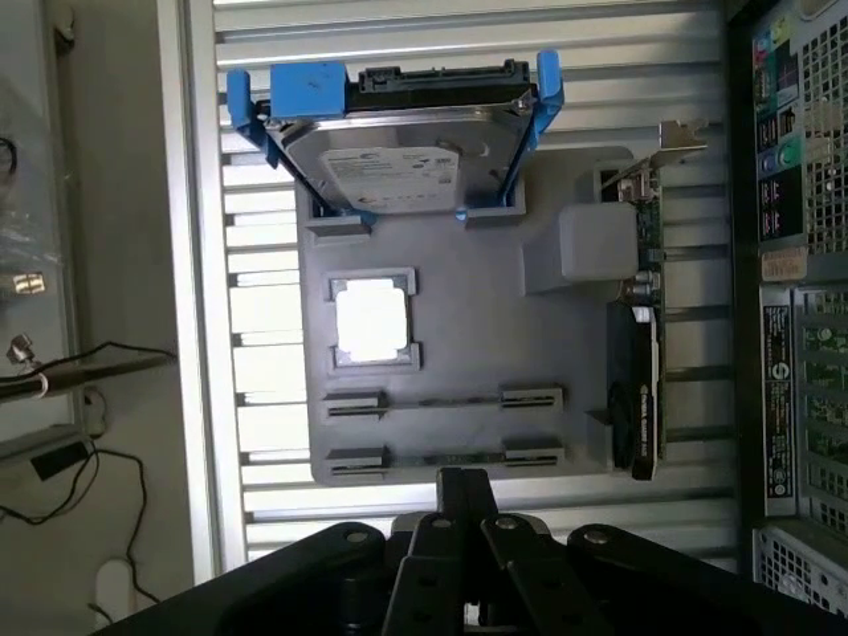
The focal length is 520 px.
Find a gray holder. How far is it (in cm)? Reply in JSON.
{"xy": [464, 318], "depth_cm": 33.3}
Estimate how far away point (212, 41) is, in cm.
34.3
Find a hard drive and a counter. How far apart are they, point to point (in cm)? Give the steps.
Hard drive: pixel (391, 164), depth ≈ 23.5 cm
Counter: pixel (265, 517), depth ≈ 34.7 cm
Gap in the image plane ≈ 22.1 cm
Depth gap = 34.7 - 23.5 = 11.2 cm
Total distance = √(gap in the image plane² + depth gap²) = √(22.1² + 11.2²) = 24.8 cm
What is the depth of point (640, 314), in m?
0.26
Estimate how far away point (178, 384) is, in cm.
120.5
